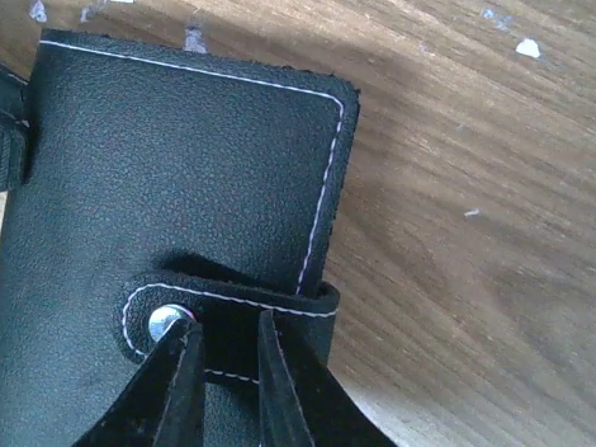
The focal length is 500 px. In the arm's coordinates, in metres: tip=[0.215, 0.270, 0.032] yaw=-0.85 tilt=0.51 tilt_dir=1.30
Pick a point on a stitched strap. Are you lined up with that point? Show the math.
Stitched strap: pixel (228, 309)
Spot straight below the gripper: (231, 345)
Error right in the image ≈ 0.000 m
Error up in the image ≈ 0.007 m
Image right, in the arm's axes = (cos(yaw), sin(yaw)) = (cos(-0.85), sin(-0.85)) = (0.660, -0.751)
Image up, in the arm's axes = (-sin(yaw), cos(yaw)) = (0.751, 0.660)
Move = error right · image right + error up · image up = 0.000 · (0.660, -0.751) + 0.007 · (0.751, 0.660) = (0.005, 0.005) m
New position = tip + move = (0.215, 0.270) + (0.005, 0.005) = (0.220, 0.275) m
Distance to move = √(0.005² + 0.005²) = 0.007 m
Lined up (within 0.02 m)? 0.007 < 0.02, so yes
